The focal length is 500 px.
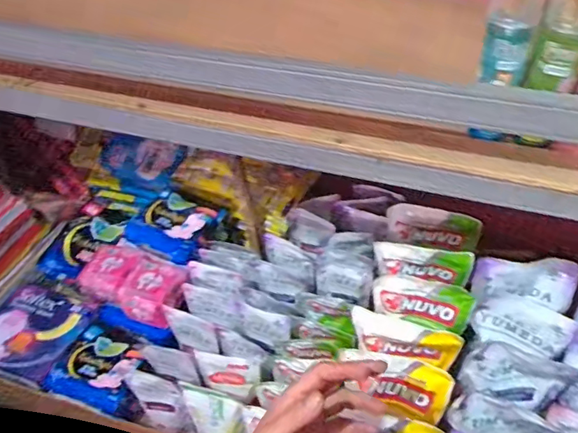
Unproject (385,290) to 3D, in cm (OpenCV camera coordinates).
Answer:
(13.1, 10.1, 67.0)

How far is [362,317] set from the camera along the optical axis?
2.023ft

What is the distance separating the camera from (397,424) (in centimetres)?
52.0

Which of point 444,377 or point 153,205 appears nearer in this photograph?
point 444,377

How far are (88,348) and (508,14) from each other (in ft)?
2.28

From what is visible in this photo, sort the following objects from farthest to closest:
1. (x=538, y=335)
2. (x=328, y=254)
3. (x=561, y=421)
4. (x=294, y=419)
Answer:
(x=328, y=254), (x=538, y=335), (x=561, y=421), (x=294, y=419)

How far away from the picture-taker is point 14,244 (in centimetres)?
86.7

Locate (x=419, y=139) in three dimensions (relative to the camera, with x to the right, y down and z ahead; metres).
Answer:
(0.122, -0.073, 0.463)

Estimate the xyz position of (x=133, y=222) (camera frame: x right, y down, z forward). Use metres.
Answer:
(-0.248, 0.010, 0.817)

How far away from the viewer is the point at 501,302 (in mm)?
632

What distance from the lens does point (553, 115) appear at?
0.41 meters

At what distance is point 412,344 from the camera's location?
60.4cm

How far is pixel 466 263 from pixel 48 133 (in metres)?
0.78

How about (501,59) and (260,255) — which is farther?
(260,255)

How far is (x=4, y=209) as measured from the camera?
0.86 m

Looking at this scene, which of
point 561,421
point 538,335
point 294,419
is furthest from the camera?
point 538,335

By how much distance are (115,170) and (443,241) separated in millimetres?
562

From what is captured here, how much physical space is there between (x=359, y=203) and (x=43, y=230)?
55.2 cm

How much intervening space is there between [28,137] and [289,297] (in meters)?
0.58

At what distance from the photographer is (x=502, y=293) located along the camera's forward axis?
650 millimetres

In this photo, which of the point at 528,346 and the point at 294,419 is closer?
the point at 294,419

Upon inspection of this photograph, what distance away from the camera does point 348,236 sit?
78.5cm
